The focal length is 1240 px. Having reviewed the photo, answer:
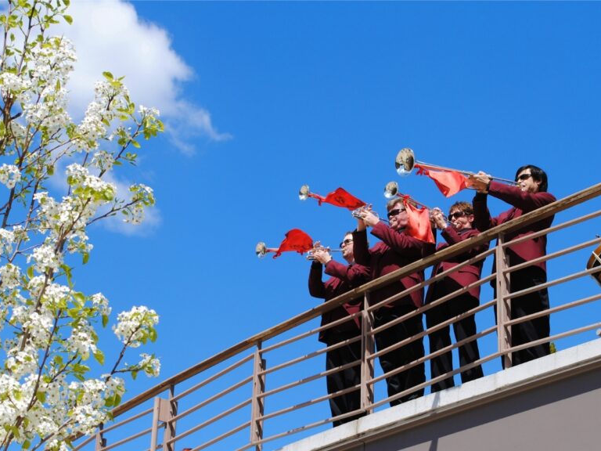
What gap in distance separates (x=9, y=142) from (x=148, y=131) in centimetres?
114

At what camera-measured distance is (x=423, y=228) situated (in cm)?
999

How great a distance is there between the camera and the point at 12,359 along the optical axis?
356 inches

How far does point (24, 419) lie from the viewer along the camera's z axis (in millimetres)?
8885

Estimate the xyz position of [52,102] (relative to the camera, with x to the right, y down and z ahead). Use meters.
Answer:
(-2.01, -0.99, 10.15)

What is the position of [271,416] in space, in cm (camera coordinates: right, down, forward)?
(-24, 161, 1050)

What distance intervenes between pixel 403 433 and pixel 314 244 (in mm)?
2359

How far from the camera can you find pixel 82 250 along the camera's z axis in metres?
9.75

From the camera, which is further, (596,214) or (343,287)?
(343,287)

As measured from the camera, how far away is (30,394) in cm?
896

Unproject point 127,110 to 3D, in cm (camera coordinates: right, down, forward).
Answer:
(-145, -97, 1049)

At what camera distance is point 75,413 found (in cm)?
916

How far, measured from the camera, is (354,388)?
9945mm

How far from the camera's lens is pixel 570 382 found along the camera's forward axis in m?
8.32

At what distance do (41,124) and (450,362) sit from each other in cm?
379

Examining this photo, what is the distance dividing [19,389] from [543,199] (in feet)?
13.4

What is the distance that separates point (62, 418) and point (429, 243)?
315 cm

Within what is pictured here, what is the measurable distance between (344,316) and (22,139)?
10.2ft

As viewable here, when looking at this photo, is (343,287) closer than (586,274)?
No

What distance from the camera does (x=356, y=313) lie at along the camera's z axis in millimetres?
10209
